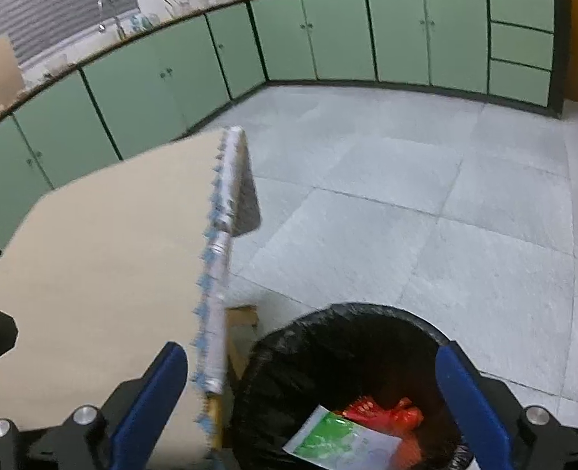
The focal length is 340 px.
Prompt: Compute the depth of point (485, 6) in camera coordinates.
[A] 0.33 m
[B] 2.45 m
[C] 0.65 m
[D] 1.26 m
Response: D

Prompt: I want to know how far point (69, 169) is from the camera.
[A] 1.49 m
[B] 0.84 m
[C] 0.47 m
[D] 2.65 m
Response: A

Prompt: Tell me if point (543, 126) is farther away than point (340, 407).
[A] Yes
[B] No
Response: A

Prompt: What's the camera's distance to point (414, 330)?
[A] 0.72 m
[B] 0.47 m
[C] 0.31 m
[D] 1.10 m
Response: B

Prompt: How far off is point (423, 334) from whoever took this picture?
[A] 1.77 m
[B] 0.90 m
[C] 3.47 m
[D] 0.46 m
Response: D

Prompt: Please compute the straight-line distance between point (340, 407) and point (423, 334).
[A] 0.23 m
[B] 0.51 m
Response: A

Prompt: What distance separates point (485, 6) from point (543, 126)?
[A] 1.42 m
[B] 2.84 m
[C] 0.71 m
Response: C

